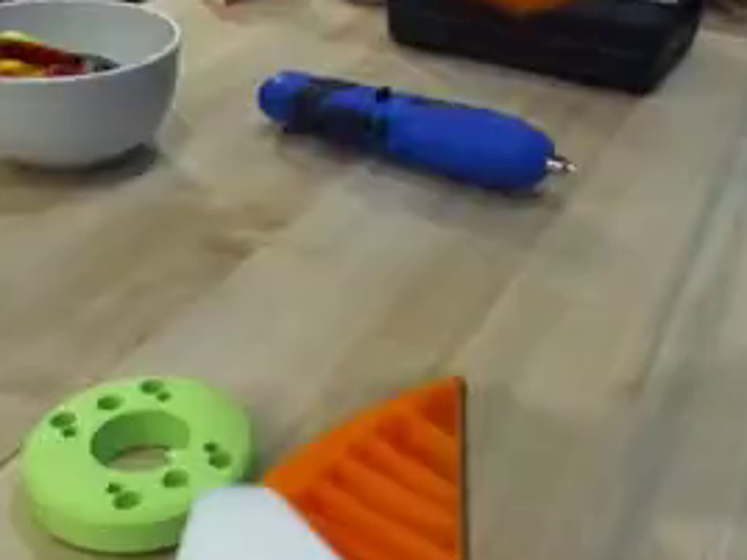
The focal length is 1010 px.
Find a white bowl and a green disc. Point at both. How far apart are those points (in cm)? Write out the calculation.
White bowl: at (54, 123), depth ≈ 57.4 cm
Green disc: at (140, 444), depth ≈ 41.9 cm
Gap across the image ≈ 19.7 cm
Depth gap = 57.4 - 41.9 = 15.5 cm
Straight-line distance = sqrt(gap across the image^2 + depth gap^2) = sqrt(19.7^2 + 15.5^2) = 25.1 cm
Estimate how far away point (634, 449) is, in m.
0.444
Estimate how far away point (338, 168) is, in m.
0.654
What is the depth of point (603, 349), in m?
0.507
